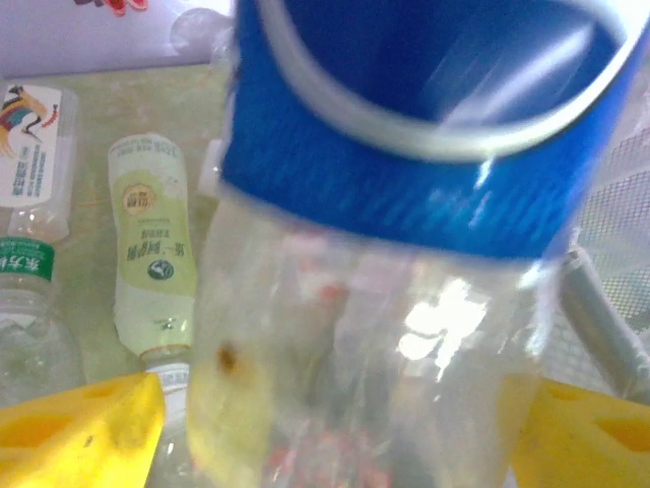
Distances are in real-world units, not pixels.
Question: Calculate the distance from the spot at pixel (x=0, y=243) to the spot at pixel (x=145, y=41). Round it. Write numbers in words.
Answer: thirty centimetres

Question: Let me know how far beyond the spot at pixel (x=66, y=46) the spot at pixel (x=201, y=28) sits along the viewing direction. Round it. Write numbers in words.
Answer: seven centimetres

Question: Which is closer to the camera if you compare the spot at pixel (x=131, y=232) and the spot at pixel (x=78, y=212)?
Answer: the spot at pixel (x=131, y=232)

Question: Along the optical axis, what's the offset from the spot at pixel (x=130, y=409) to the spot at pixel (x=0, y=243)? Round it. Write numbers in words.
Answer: twenty centimetres

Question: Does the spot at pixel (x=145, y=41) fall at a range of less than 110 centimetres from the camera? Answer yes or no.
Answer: yes

